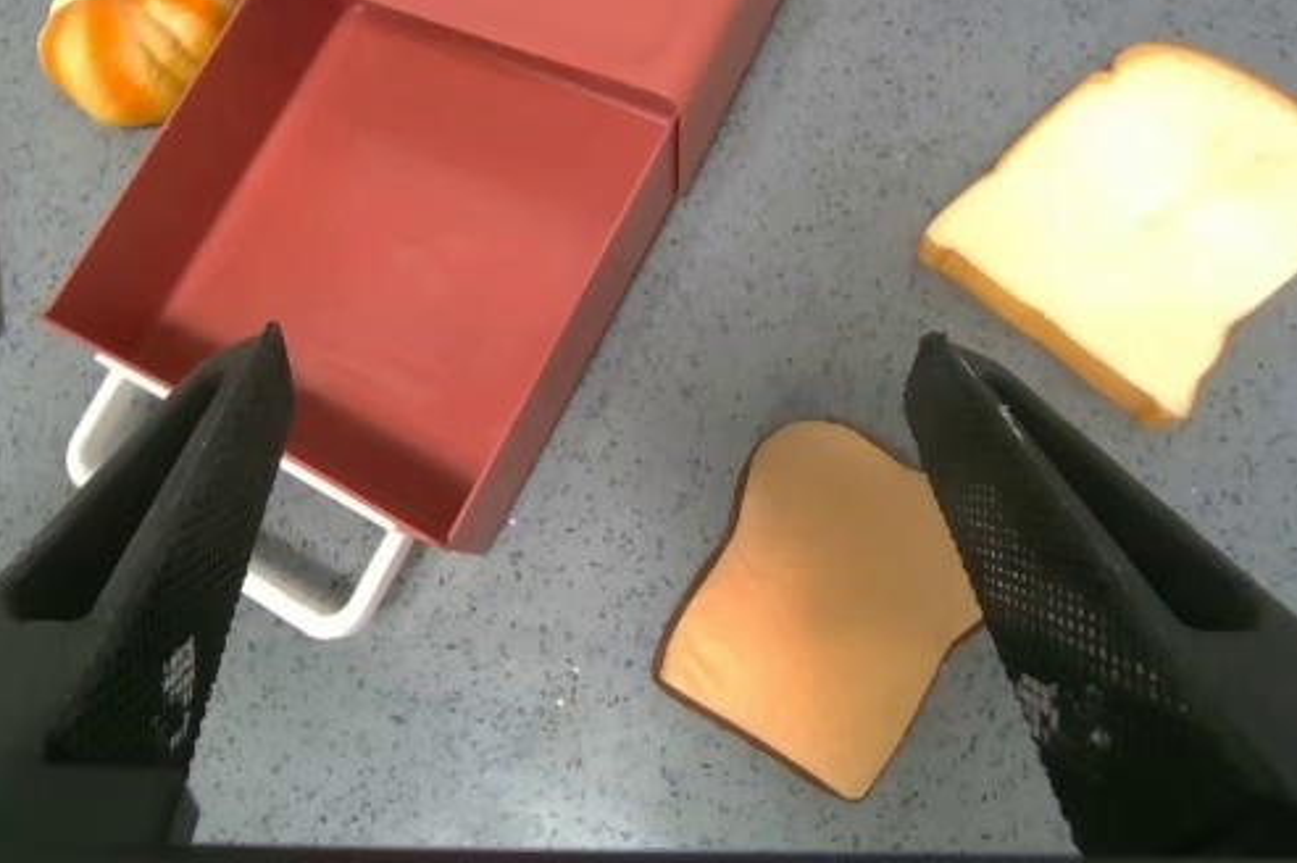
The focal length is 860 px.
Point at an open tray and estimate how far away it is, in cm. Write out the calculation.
Location: (377, 227)
Endpoints: (197, 77), (620, 307)
Span in the image = sqrt((620 - 197)**2 + (307 - 77)**2) = 481 px
Actual span ~ 20.5 cm
Depth = focal length * actual span / span in the image = 860 * 20.5 / 481 = 36.7 cm
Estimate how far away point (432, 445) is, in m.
0.360
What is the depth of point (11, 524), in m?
0.383
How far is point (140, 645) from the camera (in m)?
0.081
